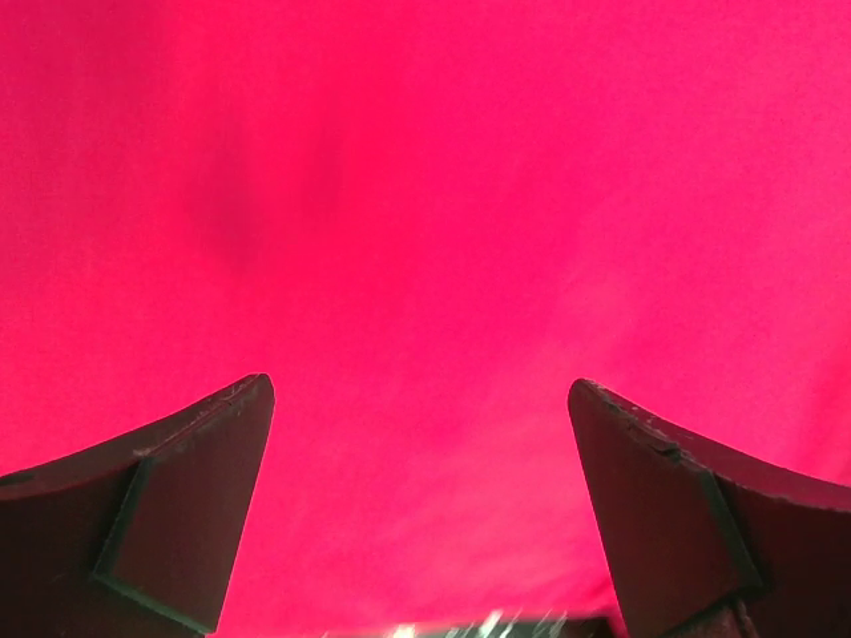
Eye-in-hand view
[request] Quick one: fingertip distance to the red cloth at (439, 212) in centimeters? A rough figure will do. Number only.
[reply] 11
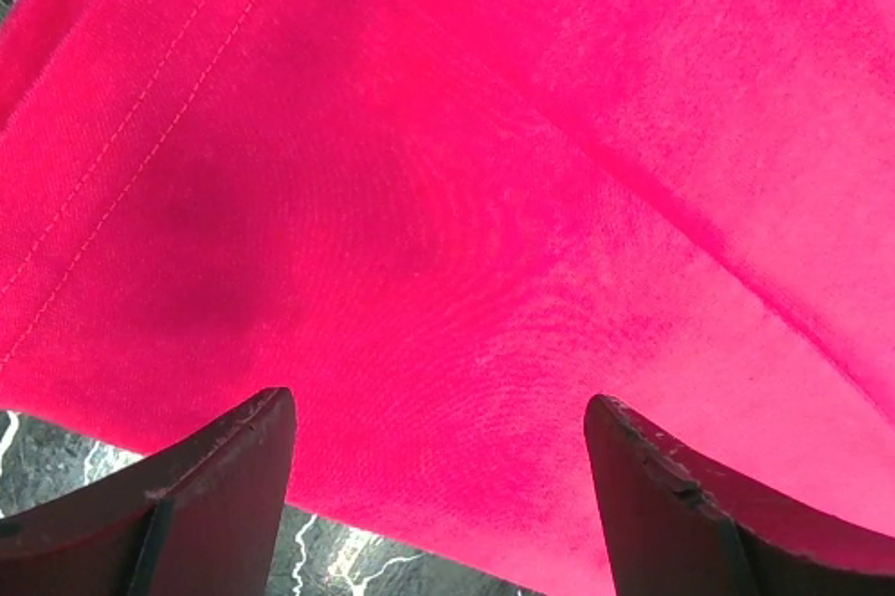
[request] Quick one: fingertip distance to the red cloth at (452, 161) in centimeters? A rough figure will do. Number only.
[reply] 6
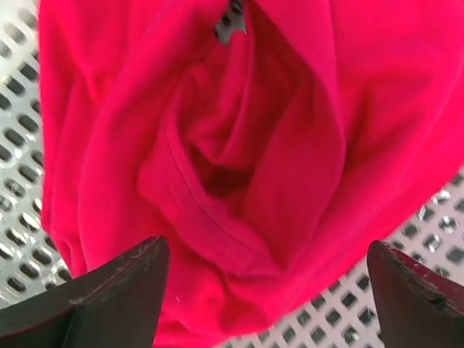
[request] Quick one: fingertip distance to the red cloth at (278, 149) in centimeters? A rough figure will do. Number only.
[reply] 5
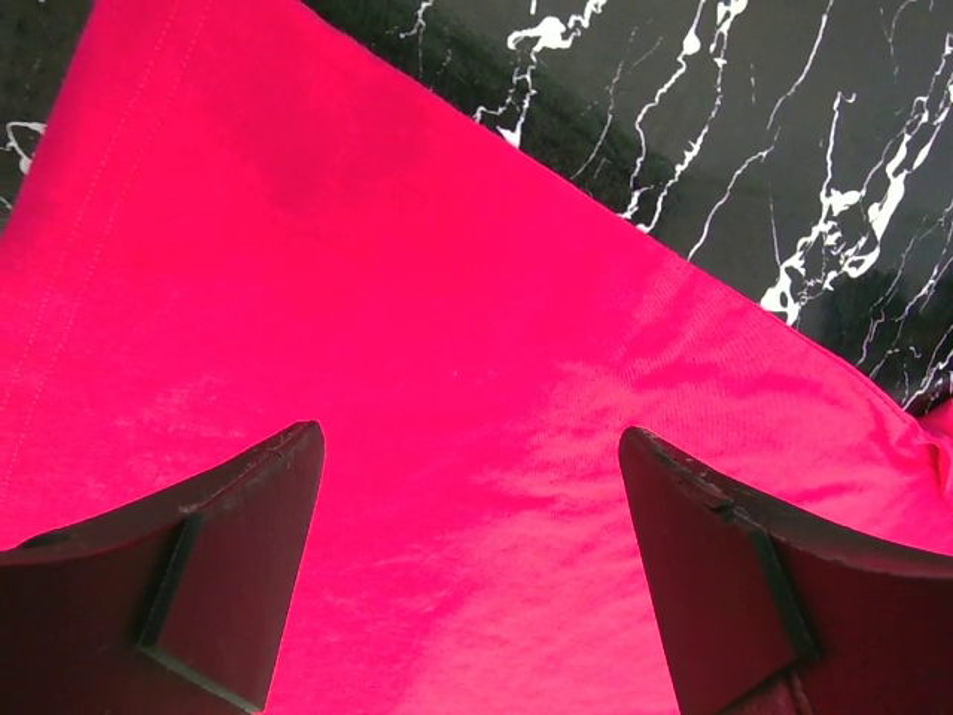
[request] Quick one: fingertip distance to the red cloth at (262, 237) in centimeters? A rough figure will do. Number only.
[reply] 9
